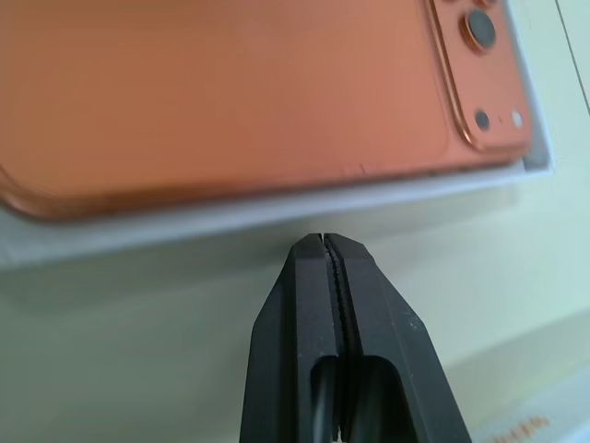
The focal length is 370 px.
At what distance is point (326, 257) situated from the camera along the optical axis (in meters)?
0.078

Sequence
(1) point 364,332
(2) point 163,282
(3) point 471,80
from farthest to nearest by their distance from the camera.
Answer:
(3) point 471,80
(2) point 163,282
(1) point 364,332

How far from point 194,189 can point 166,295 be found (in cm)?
2.6

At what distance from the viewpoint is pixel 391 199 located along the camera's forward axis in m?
0.105

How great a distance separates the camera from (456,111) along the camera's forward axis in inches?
4.16

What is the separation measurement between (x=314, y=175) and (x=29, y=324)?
6.8 cm

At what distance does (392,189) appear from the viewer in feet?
0.337

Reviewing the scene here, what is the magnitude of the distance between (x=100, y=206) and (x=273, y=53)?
50 millimetres

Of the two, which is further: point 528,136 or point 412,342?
point 528,136

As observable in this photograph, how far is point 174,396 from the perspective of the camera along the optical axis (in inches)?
3.15

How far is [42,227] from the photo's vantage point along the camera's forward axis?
6.8cm

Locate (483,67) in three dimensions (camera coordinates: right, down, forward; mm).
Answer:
(62, -50, 116)

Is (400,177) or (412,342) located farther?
(400,177)

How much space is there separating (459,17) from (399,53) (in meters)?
0.036

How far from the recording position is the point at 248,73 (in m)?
0.080

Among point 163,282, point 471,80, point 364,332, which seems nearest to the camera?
point 364,332

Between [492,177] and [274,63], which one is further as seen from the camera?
[492,177]

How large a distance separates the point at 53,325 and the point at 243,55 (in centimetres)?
7.1

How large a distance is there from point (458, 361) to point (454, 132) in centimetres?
7.2

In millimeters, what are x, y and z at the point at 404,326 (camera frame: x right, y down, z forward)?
(20, 18, 64)

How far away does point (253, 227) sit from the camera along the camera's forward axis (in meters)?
0.088

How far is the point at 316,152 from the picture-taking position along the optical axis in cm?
8.5

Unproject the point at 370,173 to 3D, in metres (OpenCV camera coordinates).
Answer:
(0.020, -0.012, 0.091)
